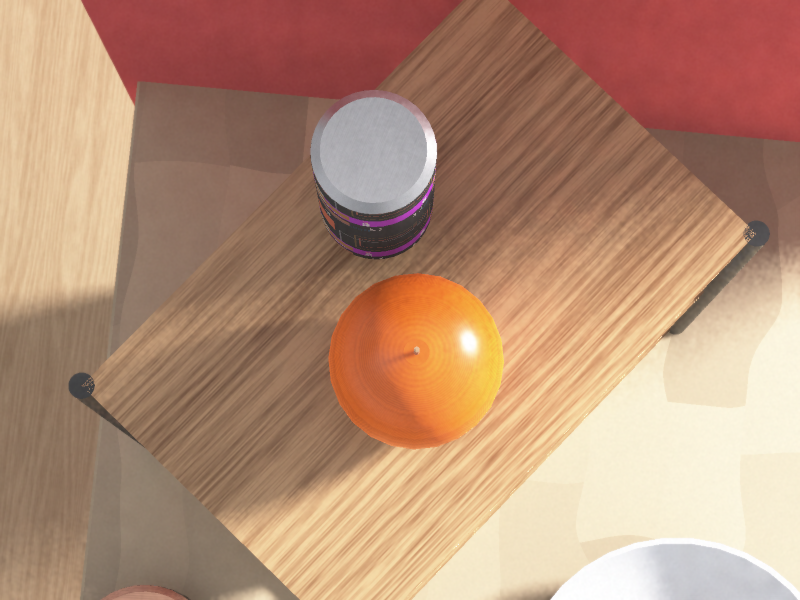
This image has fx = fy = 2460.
The can at pixel 374,173 — depth? No need to be exact. Don't use digits.
Answer:
one hundred three centimetres
How much greater is the camera distance to the surface at 56,34 than to the surface at 651,510? No need to be exact. Don't use digits.
Answer:
ninety-eight centimetres
Quick one: depth of the surface at 70,575? No need to be exact. Don't use digits.
Answer:
two hundred thirty-nine centimetres
The surface at 414,553 — depth? No need to be exact. Don't use digits.
Answer:
one hundred fourteen centimetres
